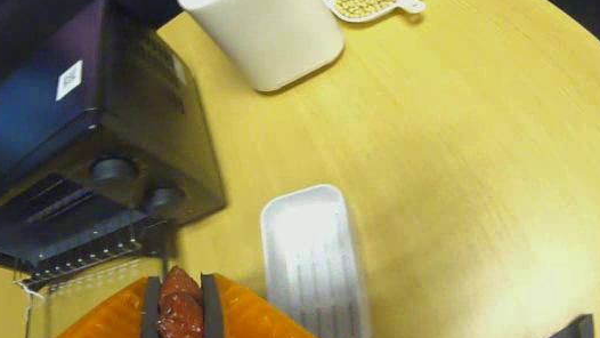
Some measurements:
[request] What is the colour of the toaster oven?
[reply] The toaster oven is black.
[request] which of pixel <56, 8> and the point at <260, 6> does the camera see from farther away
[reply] pixel <56, 8>
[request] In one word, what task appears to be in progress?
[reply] Cooking
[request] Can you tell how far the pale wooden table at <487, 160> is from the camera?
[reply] approx. 30 centimeters
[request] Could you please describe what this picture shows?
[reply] A gripper holds a reddish-brown item above a wooden table on which there are a toaster oven, a shallow rectangular tray, a larger container and a small dish of yellow pieces.
